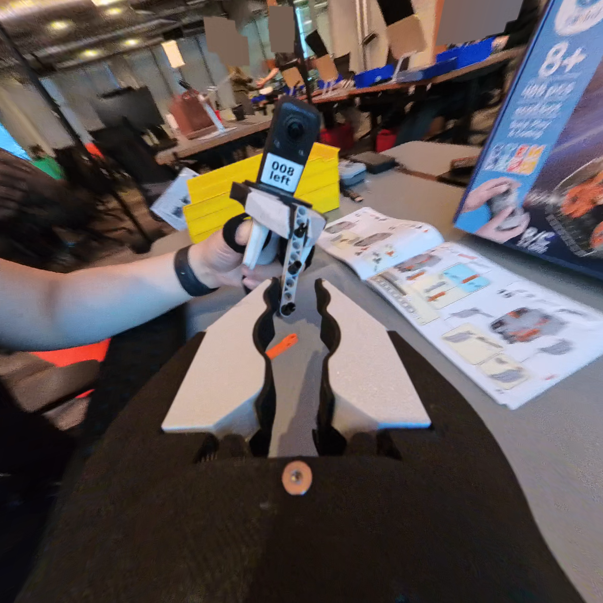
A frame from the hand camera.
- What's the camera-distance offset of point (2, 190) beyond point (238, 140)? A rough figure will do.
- 0.7 m
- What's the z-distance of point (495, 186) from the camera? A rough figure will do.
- 0.3 m
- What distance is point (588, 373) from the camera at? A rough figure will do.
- 0.2 m
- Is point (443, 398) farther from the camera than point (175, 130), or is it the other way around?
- point (175, 130)
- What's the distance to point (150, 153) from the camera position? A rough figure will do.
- 1.6 m
